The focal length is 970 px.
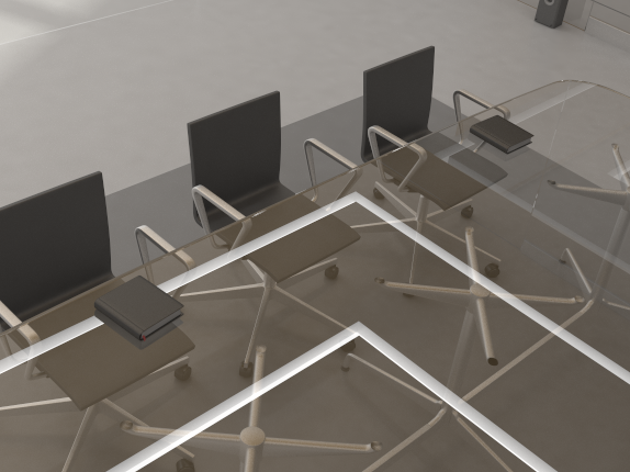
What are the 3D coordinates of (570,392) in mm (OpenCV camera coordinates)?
(684, 419, 2604)

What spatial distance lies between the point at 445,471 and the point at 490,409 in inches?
10.0

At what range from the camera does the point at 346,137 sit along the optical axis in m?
4.93

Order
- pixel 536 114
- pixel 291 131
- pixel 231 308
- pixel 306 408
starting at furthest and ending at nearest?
pixel 291 131 → pixel 536 114 → pixel 231 308 → pixel 306 408

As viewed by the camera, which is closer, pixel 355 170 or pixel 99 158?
pixel 355 170

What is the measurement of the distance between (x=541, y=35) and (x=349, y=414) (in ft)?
14.3

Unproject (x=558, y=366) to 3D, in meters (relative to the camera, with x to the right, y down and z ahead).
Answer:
(0.67, 0.36, 2.68)

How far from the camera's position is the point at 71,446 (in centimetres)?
229

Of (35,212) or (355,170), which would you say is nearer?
(35,212)

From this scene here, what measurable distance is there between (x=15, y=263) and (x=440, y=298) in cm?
128

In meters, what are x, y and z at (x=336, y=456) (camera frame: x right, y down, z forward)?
(0.05, 0.53, 2.35)

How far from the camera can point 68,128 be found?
4.72 metres

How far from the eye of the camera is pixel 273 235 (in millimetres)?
3017

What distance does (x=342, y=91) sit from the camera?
5318mm

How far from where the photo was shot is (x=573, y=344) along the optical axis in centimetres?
276

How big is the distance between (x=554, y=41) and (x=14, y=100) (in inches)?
131

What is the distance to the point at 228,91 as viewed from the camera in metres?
5.18

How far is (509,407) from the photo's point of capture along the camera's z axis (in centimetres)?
253

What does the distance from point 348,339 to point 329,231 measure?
1.62 ft

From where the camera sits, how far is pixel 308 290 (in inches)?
111

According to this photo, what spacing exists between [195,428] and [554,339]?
3.49 ft

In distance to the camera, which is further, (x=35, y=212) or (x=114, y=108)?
(x=114, y=108)

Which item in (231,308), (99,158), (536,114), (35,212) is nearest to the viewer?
(231,308)
